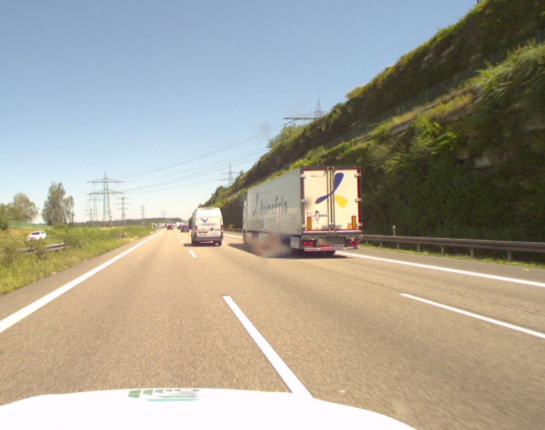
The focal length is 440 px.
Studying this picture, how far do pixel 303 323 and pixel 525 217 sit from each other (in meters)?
18.4

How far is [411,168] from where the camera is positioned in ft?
102

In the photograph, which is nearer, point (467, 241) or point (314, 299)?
point (314, 299)

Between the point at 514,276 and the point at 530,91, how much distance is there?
40.2ft

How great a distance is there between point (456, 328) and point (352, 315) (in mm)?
1415

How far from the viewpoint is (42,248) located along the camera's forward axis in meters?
15.7

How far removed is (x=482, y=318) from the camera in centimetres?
782

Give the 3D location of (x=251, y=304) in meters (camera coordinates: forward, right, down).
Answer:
(8.48, -0.48, 1.68)

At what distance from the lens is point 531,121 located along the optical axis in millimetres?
22697

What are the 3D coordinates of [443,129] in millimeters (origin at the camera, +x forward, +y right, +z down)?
(29363, 9340, -4900)

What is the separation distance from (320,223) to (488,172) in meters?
9.83

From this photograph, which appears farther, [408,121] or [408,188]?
[408,121]

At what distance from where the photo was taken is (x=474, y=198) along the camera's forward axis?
2544 cm

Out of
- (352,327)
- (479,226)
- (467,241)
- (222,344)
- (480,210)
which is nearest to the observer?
(222,344)

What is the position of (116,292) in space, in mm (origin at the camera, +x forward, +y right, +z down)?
(9503, -3563, 1756)

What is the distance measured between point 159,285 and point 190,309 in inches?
130

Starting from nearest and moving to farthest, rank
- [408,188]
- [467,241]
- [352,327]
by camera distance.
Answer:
[352,327] → [467,241] → [408,188]

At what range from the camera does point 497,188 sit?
2420 cm

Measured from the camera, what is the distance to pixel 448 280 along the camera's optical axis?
12796mm

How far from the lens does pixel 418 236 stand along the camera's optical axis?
95.2 feet

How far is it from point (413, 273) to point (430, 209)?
47.9 ft

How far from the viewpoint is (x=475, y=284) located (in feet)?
39.2

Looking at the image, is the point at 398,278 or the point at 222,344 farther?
the point at 398,278
